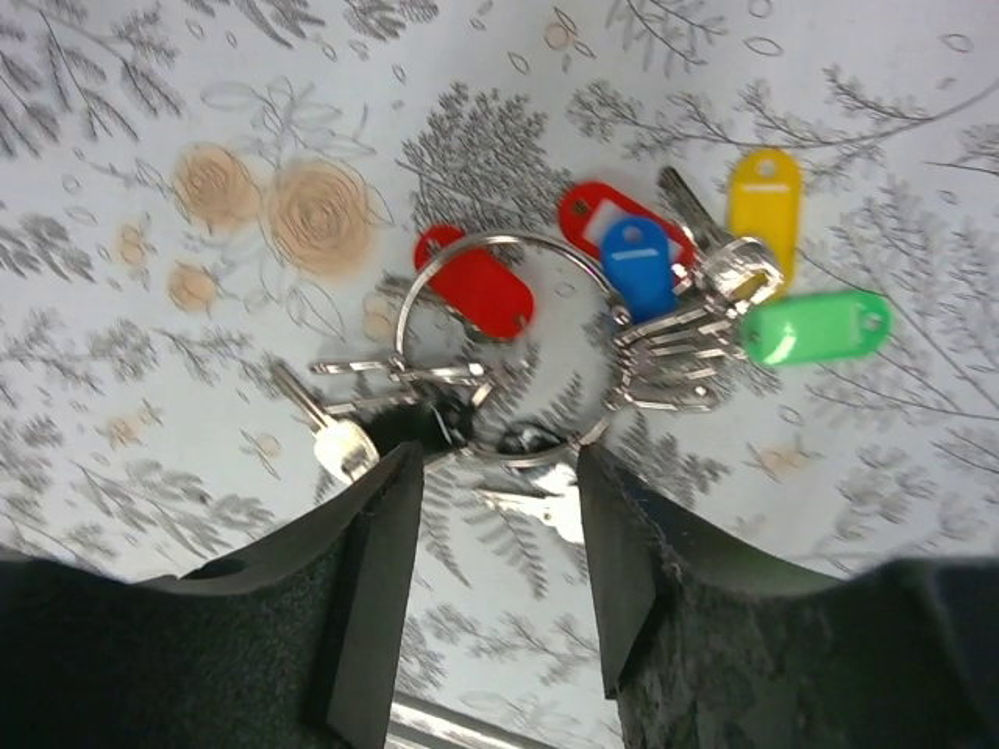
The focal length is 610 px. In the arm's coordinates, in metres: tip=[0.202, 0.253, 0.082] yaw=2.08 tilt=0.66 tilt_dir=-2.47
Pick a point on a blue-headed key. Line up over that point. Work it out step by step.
Blue-headed key: pixel (636, 261)
Going straight down, the gripper lands at: (530, 388)
Error right in the image ≈ 0.035 m
Error up in the image ≈ 0.045 m
Image right, in the arm's axes = (cos(yaw), sin(yaw)) = (cos(2.08), sin(2.08)) = (-0.487, 0.873)
Image up, in the arm's axes = (-sin(yaw), cos(yaw)) = (-0.873, -0.487)
Move = error right * image right + error up * image up = 0.035 * (-0.487, 0.873) + 0.045 * (-0.873, -0.487) = (-0.056, 0.009) m
Goal = tip + move = (0.202, 0.253) + (-0.056, 0.009) = (0.146, 0.262) m
Distance to move = sqrt((-0.056)^2 + 0.009^2) = 0.057 m
Lined up already (within 0.02 m)? 0.057 >= 0.02, so no
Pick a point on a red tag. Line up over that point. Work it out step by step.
Red tag: pixel (476, 284)
Going straight down, the gripper lands at: (530, 388)
Error right in the image ≈ -0.018 m
Error up in the image ≈ 0.038 m
Image right, in the arm's axes = (cos(yaw), sin(yaw)) = (cos(2.08), sin(2.08)) = (-0.487, 0.873)
Image up, in the arm's axes = (-sin(yaw), cos(yaw)) = (-0.873, -0.487)
Move = error right * image right + error up * image up = -0.018 * (-0.487, 0.873) + 0.038 * (-0.873, -0.487) = (-0.024, -0.034) m
Goal = tip + move = (0.202, 0.253) + (-0.024, -0.034) = (0.178, 0.219) m
Distance to move = sqrt((-0.024)^2 + (-0.034)^2) = 0.042 m
Lined up already (within 0.02 m)? 0.042 >= 0.02, so no
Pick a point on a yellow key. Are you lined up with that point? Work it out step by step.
Yellow key: pixel (765, 191)
Going straight down, the gripper lands at: (530, 388)
Error right in the image ≈ 0.076 m
Error up in the image ≈ 0.067 m
Image right, in the arm's axes = (cos(yaw), sin(yaw)) = (cos(2.08), sin(2.08)) = (-0.487, 0.873)
Image up, in the arm's axes = (-sin(yaw), cos(yaw)) = (-0.873, -0.487)
Move = error right * image right + error up * image up = 0.076 * (-0.487, 0.873) + 0.067 * (-0.873, -0.487) = (-0.096, 0.034) m
Goal = tip + move = (0.202, 0.253) + (-0.096, 0.034) = (0.106, 0.287) m
Distance to move = sqrt((-0.096)^2 + 0.034^2) = 0.102 m
Lined up (within 0.02 m)? 0.102 >= 0.02, so no
